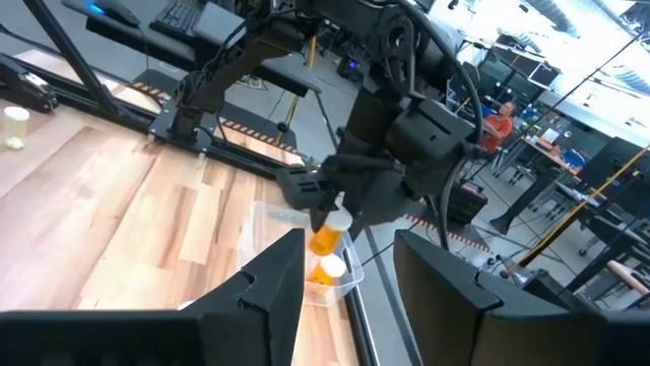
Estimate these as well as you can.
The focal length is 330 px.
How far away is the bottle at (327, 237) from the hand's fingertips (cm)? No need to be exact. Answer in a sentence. The gap from the gripper tips to the bottle at (327, 237) is around 37 cm.
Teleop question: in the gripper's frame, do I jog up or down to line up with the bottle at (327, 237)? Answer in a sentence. In the gripper's frame, the vertical direction toward the bottle at (327, 237) is down.
